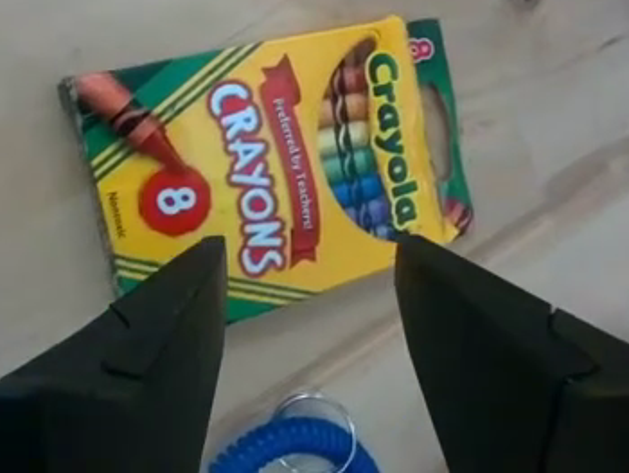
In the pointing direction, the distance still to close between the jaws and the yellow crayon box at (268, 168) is 4.7 centimeters.
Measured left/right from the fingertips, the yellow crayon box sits 0.9 centimeters left.
